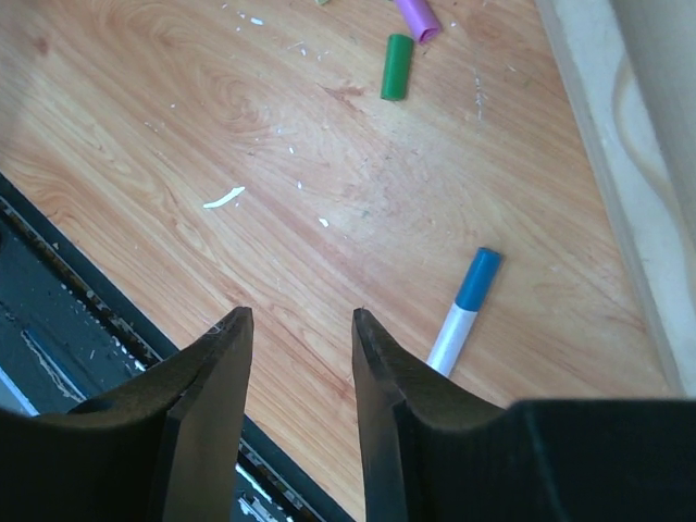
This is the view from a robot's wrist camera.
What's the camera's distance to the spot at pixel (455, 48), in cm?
roughly 23.0 cm
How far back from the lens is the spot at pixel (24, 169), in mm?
roughly 367 mm
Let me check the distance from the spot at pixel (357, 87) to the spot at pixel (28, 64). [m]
roughly 0.283 m
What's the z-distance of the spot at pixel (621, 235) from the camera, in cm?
roughly 19.2 cm
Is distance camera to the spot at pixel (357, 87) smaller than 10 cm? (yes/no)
no
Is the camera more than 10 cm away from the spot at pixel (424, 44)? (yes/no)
yes
